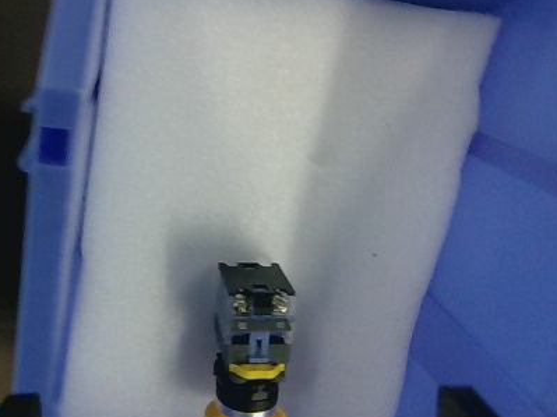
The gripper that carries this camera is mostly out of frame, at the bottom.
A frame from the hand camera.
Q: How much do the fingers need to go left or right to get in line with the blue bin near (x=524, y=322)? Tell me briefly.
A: Roughly 12.2 cm right.
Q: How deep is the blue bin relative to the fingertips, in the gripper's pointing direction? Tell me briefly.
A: 9.8 cm forward.
